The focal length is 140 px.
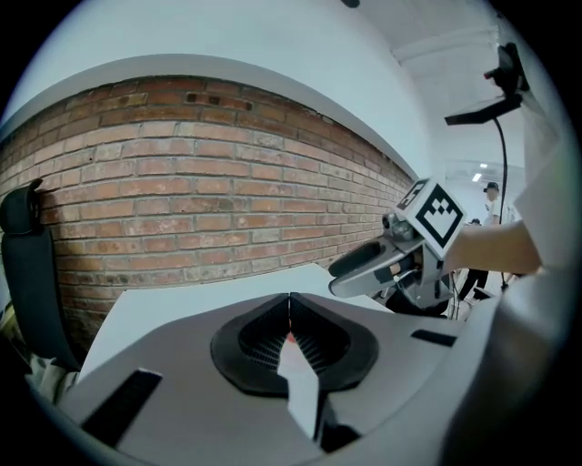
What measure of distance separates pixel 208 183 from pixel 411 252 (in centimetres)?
48.5

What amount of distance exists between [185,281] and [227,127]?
1.741ft

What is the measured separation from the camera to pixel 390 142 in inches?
24.33

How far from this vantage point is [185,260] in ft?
1.256

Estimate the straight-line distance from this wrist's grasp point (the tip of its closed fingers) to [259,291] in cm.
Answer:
37.8

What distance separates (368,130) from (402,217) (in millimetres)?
663

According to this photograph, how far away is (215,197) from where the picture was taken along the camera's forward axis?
0.397 meters

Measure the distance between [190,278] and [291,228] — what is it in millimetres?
420

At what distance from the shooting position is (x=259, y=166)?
1.448 feet

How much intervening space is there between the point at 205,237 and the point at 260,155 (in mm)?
330

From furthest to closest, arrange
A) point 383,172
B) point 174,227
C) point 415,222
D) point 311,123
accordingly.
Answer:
point 383,172, point 311,123, point 174,227, point 415,222

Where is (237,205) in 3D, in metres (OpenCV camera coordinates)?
(-0.170, -0.084, 0.436)

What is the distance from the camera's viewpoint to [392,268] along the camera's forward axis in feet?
0.397

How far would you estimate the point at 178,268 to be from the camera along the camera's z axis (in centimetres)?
37.5

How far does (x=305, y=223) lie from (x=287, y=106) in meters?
0.487

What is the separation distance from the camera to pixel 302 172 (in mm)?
528

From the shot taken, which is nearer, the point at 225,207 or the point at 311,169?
the point at 225,207

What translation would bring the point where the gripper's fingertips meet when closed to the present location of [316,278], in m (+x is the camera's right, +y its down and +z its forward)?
(0.102, 0.145, 0.428)

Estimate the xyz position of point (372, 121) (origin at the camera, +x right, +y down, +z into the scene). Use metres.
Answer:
(0.401, -0.526, 0.499)

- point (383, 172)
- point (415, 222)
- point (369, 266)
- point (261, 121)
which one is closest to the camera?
point (415, 222)

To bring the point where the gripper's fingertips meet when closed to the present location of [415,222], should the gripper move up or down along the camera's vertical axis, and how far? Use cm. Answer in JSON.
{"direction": "up", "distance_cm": 6.1}

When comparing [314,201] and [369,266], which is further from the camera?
[314,201]

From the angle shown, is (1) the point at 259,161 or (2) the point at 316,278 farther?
(2) the point at 316,278

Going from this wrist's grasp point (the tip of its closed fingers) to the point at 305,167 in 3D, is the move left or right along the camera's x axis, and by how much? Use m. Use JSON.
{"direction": "right", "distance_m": 0.057}

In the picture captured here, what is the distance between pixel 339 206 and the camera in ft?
2.225

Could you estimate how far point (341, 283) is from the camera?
0.473 ft

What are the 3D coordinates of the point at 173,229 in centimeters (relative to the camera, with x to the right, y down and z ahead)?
(-35.5, -0.2, 34.9)
